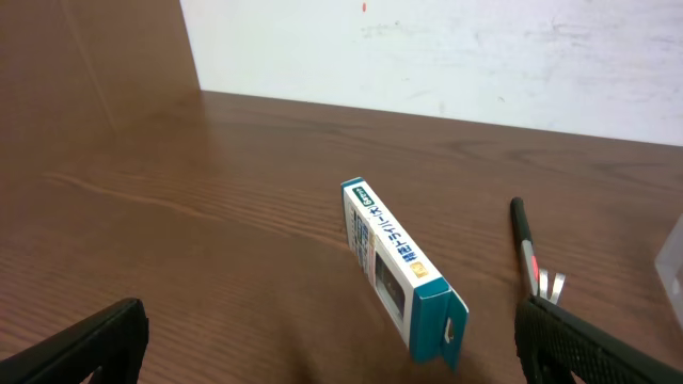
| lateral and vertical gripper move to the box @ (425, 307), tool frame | Right 5.0 cm / down 8.2 cm |
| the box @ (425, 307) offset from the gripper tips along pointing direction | 8.6 cm |
